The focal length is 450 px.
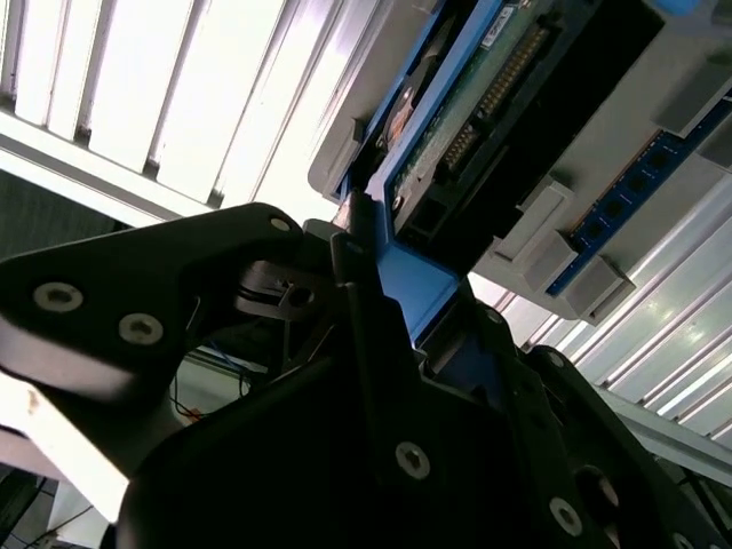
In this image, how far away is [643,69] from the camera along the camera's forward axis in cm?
22.4

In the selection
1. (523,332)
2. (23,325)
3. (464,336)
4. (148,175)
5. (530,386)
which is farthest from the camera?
(523,332)

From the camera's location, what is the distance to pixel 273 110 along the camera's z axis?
0.801ft

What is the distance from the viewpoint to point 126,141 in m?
0.254

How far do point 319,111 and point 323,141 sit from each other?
0.016 meters

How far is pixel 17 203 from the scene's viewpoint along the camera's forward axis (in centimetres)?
114.8

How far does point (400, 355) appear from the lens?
0.275 ft

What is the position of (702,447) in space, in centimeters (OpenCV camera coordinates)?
(28.8, 15.0, 38.2)

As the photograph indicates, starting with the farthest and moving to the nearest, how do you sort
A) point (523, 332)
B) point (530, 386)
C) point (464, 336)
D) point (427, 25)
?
point (523, 332)
point (427, 25)
point (464, 336)
point (530, 386)

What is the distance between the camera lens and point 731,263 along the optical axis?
288mm

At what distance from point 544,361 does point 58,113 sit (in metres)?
0.274

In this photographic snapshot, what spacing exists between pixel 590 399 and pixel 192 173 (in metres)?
0.237

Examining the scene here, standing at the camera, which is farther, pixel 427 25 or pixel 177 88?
pixel 177 88

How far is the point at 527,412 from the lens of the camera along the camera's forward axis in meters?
0.086

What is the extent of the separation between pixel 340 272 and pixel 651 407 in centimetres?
36.4

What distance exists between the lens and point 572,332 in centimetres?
32.0

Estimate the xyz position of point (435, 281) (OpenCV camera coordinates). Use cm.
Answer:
(2.0, 0.3, 12.6)

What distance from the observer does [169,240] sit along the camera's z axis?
0.290ft

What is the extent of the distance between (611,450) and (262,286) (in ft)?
0.276

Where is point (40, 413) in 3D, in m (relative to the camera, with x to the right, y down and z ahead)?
(-0.048, 0.021, 0.066)

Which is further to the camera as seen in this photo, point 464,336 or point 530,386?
point 464,336

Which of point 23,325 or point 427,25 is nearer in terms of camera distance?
point 23,325

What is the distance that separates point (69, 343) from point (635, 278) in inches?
12.54
